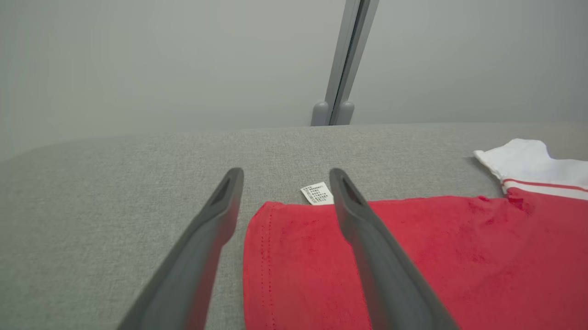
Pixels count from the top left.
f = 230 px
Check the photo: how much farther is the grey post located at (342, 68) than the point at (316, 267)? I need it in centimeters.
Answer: 37.7
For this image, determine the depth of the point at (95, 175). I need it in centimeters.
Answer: 22.6
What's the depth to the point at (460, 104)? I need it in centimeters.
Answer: 63.1
